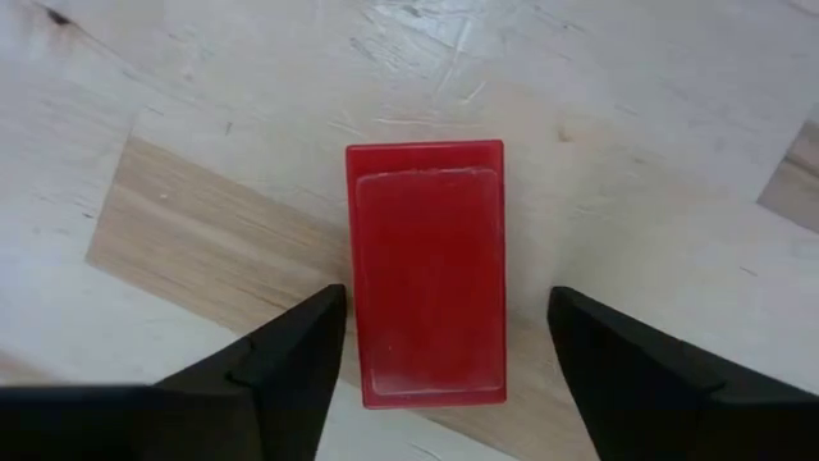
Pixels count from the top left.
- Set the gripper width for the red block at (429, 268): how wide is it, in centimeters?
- roughly 3.1 centimeters
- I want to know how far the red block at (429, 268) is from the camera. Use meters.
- Close to 0.085 meters.
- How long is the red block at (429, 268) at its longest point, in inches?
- around 2.2 inches
